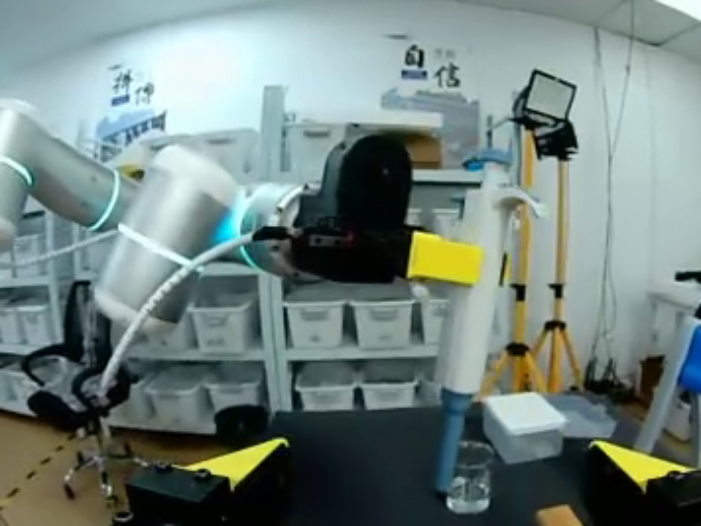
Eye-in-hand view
**How far does the pipette seen at [473, 329] lie from the point of view of this shot in m?**
0.22

**Not the pixel distance, the real one: how far is the pipette seen at [473, 329] from point [113, 444] in m?**
2.49

**How much more distant from the viewpoint is point [101, 136] than point [113, 444] in m?**
0.47

**what is distance between point [509, 339] and point [390, 300]
Measure in m.**
0.65

**Compute the depth difference, point [572, 310] minus point [566, 477]. Measure in m.**
1.89

